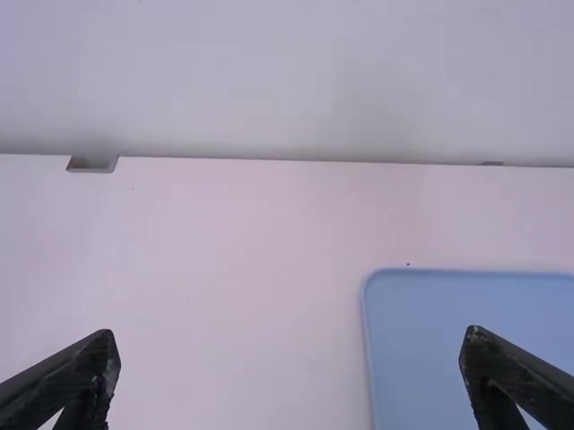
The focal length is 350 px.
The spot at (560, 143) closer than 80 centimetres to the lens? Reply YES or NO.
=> YES
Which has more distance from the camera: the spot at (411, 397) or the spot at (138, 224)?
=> spot at (138, 224)
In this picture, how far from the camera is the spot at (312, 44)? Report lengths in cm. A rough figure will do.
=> 39
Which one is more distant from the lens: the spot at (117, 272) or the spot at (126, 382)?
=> spot at (117, 272)
